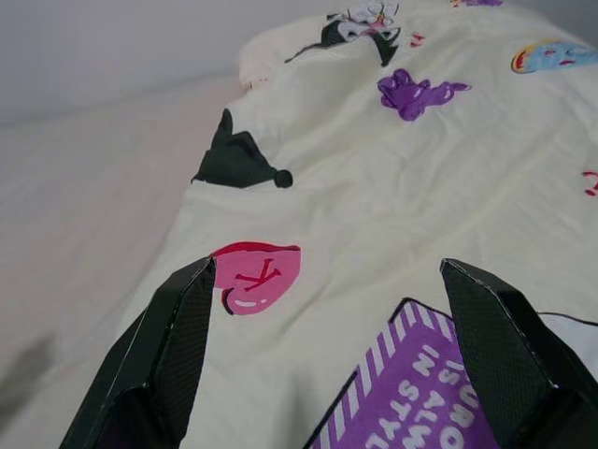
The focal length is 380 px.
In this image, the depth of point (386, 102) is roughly 43.5 centimetres.
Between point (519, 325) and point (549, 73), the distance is 43.1 centimetres.
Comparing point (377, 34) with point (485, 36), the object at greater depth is point (377, 34).
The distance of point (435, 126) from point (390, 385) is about 27.4 centimetres.
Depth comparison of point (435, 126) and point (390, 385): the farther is point (435, 126).
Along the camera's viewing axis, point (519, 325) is 7.6 centimetres out.
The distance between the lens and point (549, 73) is 40.0 centimetres.
